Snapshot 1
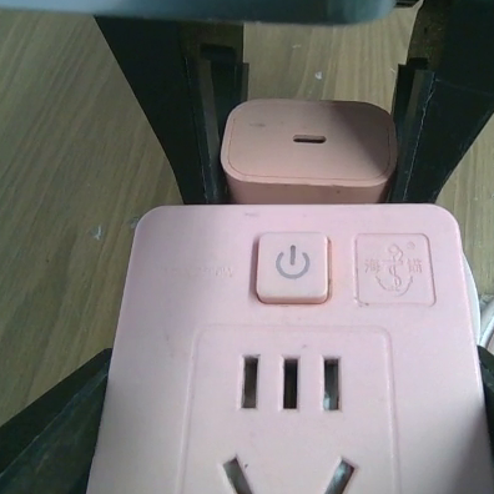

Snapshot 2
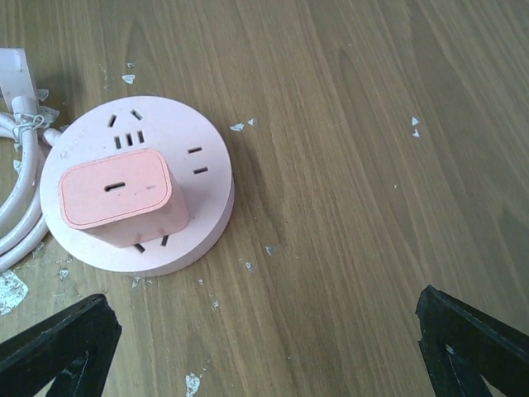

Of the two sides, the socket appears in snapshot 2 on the left.
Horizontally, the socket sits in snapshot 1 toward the right.
